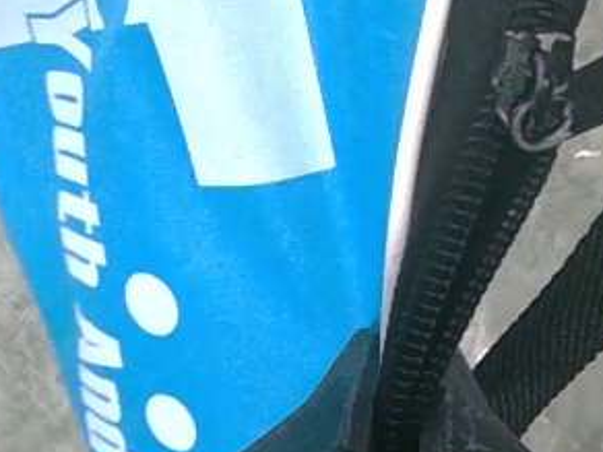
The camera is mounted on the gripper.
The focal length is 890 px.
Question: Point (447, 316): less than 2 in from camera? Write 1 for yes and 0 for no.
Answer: 0

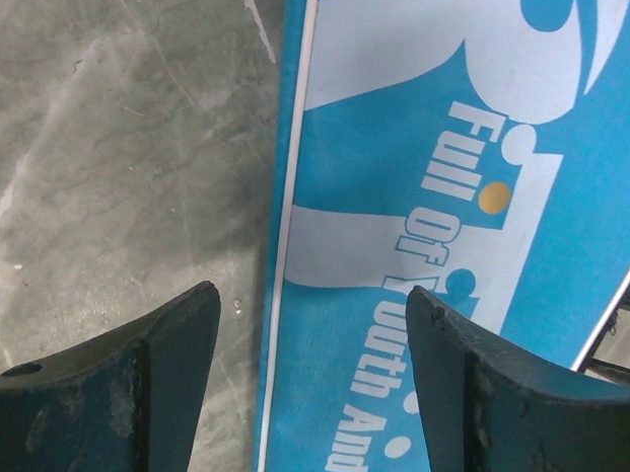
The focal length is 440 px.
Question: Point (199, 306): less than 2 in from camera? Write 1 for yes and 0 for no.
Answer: 0

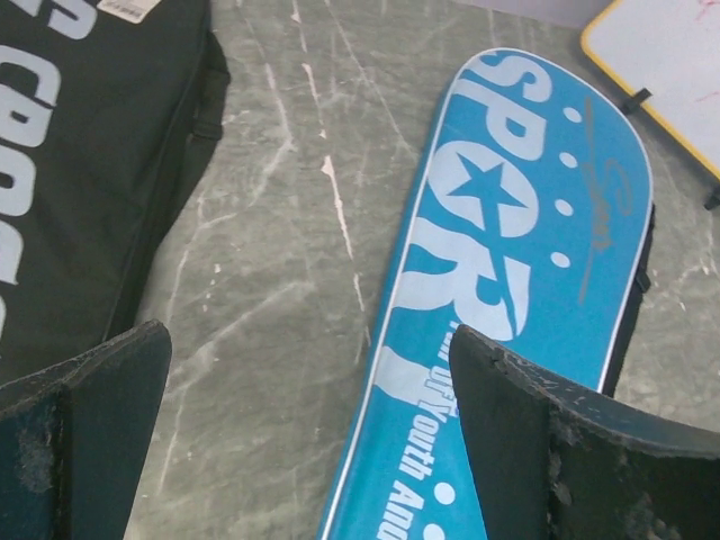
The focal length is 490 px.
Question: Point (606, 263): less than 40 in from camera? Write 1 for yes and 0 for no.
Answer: 1

